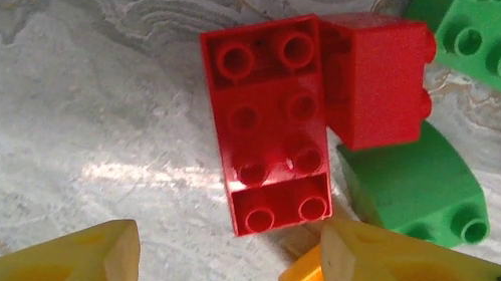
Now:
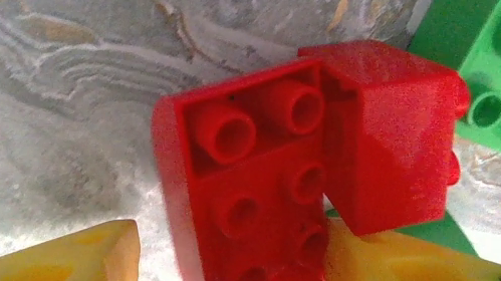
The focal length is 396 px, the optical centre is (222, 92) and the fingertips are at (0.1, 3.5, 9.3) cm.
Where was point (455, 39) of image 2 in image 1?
out of view
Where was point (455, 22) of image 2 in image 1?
out of view
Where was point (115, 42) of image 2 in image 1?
out of view
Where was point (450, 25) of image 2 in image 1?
out of view
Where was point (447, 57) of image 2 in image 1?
[438, 5]
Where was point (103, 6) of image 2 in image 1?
out of view
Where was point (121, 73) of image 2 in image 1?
[187, 19]
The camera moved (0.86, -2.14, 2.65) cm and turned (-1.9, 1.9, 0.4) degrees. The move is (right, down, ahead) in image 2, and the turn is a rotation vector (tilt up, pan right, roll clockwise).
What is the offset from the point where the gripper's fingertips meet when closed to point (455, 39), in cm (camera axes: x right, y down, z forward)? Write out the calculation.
Match in image 1: out of view, so can't triangulate
Estimated depth: about 8.6 cm
Right of the camera = (x - centre x) * depth / focal length = (455 - 222) * 8.6 / 396 = 5.1 cm
Down from the camera = (y - centre y) * depth / focal length = (39 - 92) * 8.6 / 396 = -1.2 cm
From the fingertips = (right, down, depth) - fingertips = (5.1, -1.2, 8.6) - (0.1, 3.5, 9.3) = (5.0, -4.7, -0.7) cm
Would the fingertips close on that exact spot? no
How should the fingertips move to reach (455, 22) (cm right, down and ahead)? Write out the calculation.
Match in image 1: out of view, so can't triangulate
Estimated depth: about 8.7 cm
Right of the camera = (x - centre x) * depth / focal length = (455 - 222) * 8.7 / 396 = 5.1 cm
Down from the camera = (y - centre y) * depth / focal length = (22 - 92) * 8.7 / 396 = -1.5 cm
From the fingertips = (right, down, depth) - fingertips = (5.1, -1.5, 8.7) - (0.1, 3.5, 9.3) = (5.0, -5.0, -0.6) cm
Would the fingertips close on that exact spot? no
